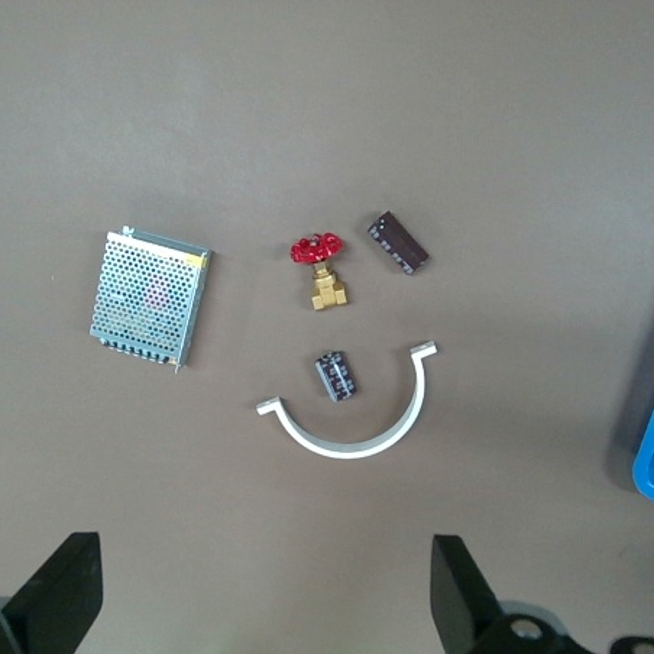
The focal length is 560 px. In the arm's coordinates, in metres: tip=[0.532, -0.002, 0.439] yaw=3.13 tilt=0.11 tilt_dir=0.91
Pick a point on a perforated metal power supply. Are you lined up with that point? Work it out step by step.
Perforated metal power supply: pixel (154, 275)
Spot straight below the gripper: (320, 337)
Offset right in the picture ~ -0.166 m
Offset up in the picture ~ 0.070 m
Picture right, in the arm's axes = (cos(yaw), sin(yaw)) = (cos(3.13), sin(3.13)) = (-1.000, 0.012)
Picture up, in the arm's axes = (-sin(yaw), cos(yaw)) = (-0.012, -1.000)
Move = offset right * picture right + offset up * picture up = -0.166 * (-1.000, 0.012) + 0.070 * (-0.012, -1.000) = (0.165, -0.072) m
Goal = tip + move = (0.532, -0.002) + (0.165, -0.072) = (0.697, -0.074) m
Length of the move = sqrt(0.165**2 + (-0.072)**2) = 0.180 m
Lined up (within 0.02 m)? 0.180 >= 0.02, so no
